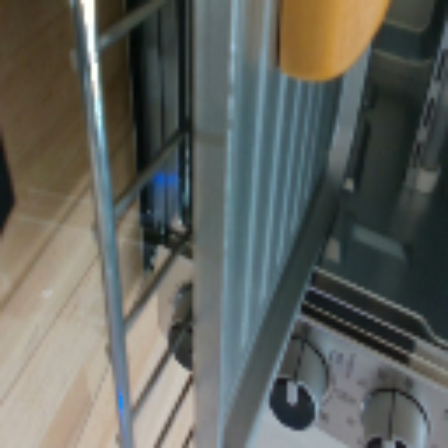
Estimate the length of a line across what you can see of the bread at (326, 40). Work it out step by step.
Physical size ~ 2.8 cm
Edges: (281, 40), (369, 40)
Size in pixels = 369 - 281 = 88 px
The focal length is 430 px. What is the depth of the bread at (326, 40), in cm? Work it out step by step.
Distance from the camera = focal length * physical size / size in pixels = 430 * 2.8 / 88 = 13.7 cm
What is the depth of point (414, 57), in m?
0.38
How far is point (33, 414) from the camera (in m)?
0.22
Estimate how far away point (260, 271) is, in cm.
19.2
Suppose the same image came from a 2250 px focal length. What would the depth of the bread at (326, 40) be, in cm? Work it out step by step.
Distance from the camera = focal length * physical size / size in pixels = 2250 * 2.8 / 88 = 71.6 cm
